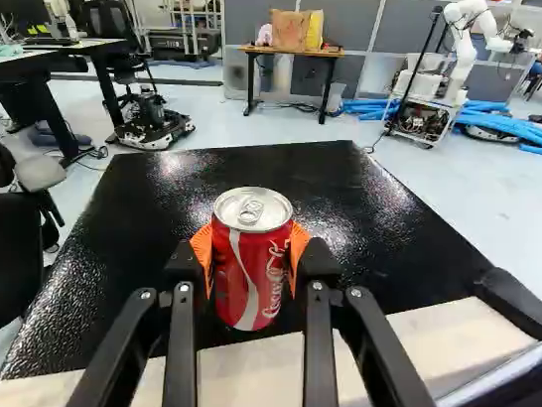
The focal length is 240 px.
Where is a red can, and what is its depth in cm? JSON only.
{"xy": [253, 214], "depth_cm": 15.4}
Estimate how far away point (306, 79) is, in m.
2.919
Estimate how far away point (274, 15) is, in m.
1.968
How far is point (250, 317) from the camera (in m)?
0.180
